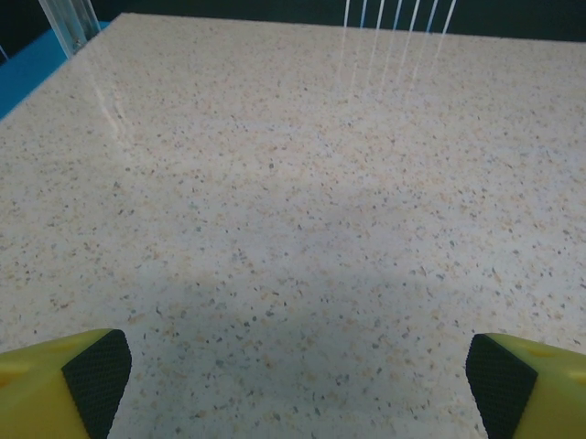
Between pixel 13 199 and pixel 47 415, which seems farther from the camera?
pixel 13 199

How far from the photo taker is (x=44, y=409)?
0.064 metres

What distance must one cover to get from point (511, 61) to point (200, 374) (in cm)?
39.9

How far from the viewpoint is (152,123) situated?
11.09 inches

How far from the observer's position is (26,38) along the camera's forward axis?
0.369 m

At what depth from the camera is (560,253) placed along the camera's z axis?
204 mm

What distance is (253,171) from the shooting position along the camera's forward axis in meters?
0.246

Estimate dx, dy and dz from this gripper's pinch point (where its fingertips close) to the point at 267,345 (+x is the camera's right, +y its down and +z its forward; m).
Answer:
(-0.013, 0.026, 0.076)

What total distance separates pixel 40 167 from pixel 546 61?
0.463 metres

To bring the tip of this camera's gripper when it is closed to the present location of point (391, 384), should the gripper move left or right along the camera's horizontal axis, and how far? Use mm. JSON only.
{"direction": "right", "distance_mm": 43}

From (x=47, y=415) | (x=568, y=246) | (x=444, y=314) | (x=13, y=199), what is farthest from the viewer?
(x=13, y=199)

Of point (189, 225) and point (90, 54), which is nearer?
point (189, 225)

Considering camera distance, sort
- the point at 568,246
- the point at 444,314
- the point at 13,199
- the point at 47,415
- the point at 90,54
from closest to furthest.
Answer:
the point at 47,415, the point at 444,314, the point at 568,246, the point at 13,199, the point at 90,54

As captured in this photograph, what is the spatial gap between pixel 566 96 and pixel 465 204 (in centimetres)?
18.8

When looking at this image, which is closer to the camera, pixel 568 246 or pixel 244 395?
pixel 244 395

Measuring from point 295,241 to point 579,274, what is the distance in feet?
0.521

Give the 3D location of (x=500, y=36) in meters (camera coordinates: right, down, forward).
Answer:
(0.233, -0.205, 0.395)

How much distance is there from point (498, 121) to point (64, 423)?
1.079ft

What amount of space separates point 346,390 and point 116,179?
7.68 inches

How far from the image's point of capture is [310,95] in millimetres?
311

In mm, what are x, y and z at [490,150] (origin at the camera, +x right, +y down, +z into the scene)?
(148, -51, 264)

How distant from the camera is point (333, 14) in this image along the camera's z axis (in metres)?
0.397

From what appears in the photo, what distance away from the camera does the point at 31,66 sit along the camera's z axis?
36.4cm

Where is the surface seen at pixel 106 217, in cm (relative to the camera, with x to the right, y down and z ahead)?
(-11.5, -0.1, 21.9)

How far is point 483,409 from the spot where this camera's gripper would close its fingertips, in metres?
0.047

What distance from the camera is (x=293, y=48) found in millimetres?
369

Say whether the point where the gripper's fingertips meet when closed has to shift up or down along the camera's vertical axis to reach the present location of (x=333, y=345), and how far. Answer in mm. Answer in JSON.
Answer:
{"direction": "down", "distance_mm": 26}
